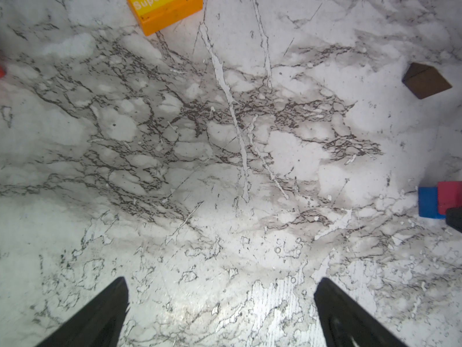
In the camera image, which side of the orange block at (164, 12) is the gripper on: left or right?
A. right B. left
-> A
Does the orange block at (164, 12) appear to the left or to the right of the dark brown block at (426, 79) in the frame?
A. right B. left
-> B
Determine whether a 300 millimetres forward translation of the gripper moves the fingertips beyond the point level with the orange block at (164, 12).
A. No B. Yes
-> B
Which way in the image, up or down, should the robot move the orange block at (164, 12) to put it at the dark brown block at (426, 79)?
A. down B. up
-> A
